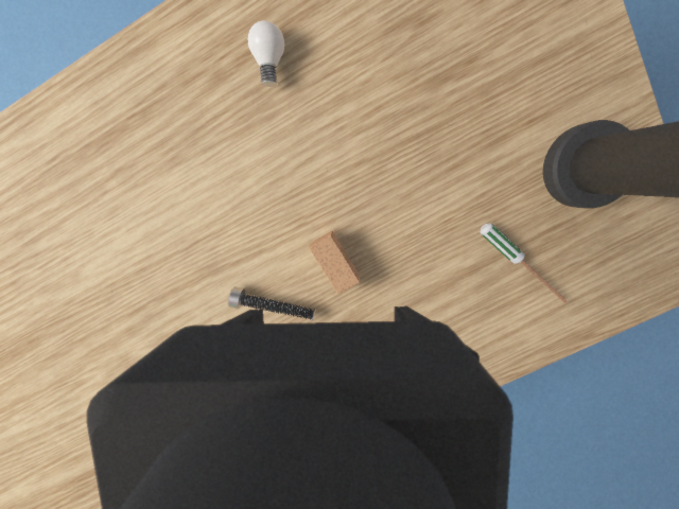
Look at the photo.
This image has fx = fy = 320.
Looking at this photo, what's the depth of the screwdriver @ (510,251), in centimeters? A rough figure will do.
about 36 cm

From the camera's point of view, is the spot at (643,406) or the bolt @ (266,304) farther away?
the spot at (643,406)

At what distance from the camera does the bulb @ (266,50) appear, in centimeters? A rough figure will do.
about 31 cm

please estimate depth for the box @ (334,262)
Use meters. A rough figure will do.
about 0.34 m

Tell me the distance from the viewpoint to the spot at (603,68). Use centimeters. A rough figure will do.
about 33 cm

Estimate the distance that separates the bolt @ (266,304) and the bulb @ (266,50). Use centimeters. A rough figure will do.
about 26 cm

